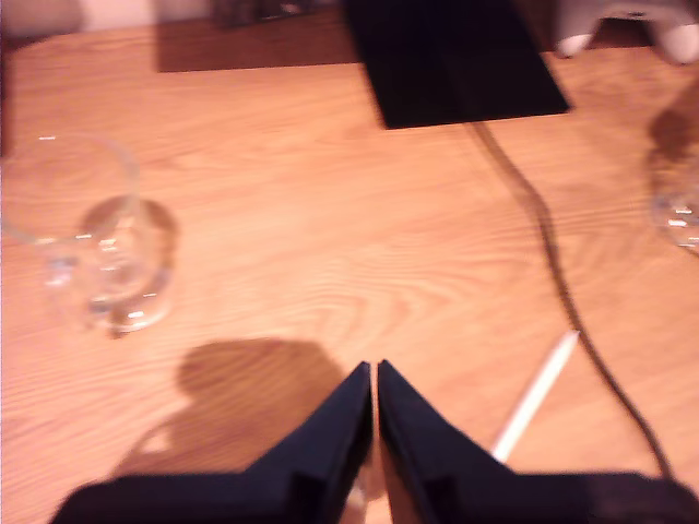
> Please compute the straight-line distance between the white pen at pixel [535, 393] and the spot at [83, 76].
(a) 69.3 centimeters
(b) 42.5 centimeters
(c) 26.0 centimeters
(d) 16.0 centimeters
(b) 42.5 centimeters
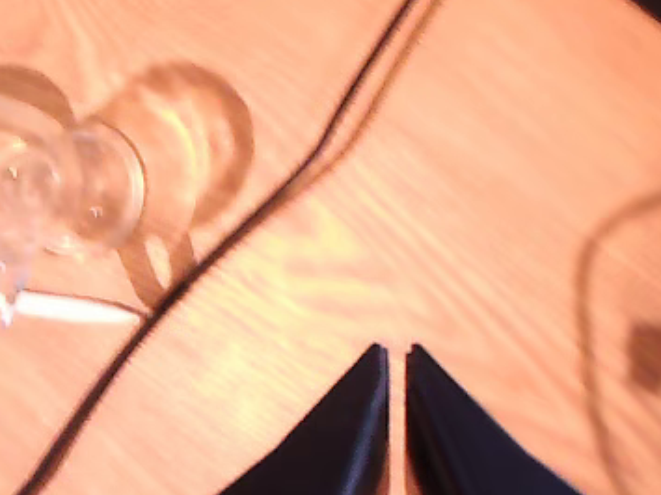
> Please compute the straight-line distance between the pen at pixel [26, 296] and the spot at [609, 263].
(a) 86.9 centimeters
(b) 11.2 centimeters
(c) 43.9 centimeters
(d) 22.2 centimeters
(d) 22.2 centimeters
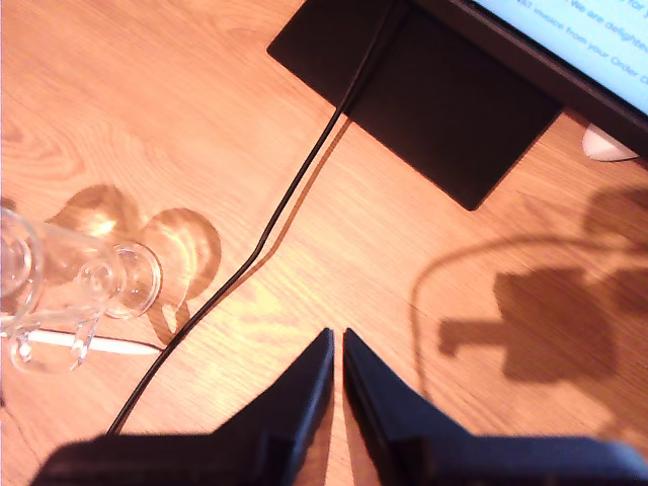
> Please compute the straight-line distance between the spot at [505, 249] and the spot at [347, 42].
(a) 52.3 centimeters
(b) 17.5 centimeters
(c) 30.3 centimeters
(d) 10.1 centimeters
(b) 17.5 centimeters
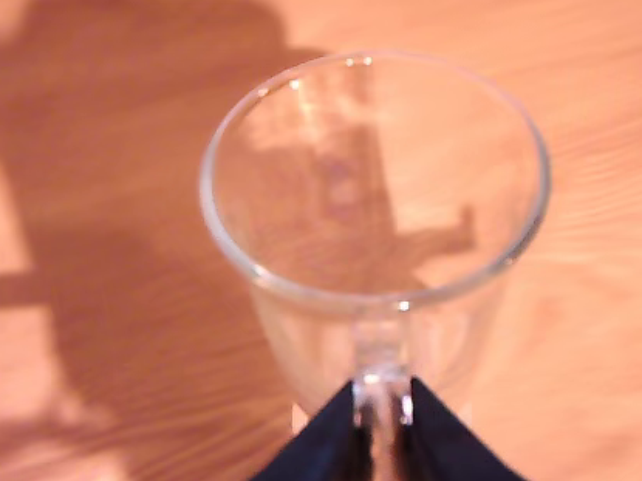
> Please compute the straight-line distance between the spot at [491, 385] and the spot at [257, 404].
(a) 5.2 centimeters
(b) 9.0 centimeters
(b) 9.0 centimeters
